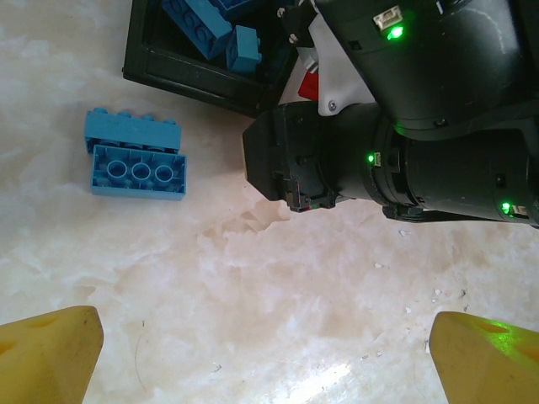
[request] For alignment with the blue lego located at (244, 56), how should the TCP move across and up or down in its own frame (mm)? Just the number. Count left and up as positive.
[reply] 18, 62
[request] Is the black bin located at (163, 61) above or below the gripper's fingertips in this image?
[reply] above
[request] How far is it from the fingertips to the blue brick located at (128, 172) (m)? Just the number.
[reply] 0.185
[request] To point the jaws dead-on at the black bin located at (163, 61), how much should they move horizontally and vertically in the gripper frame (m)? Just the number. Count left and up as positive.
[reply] 0.074, 0.061
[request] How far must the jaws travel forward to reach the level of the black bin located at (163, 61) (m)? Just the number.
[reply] 0.187
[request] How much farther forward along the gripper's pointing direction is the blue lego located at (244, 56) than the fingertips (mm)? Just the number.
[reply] 221
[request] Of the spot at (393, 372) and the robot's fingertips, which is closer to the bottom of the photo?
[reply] the spot at (393, 372)
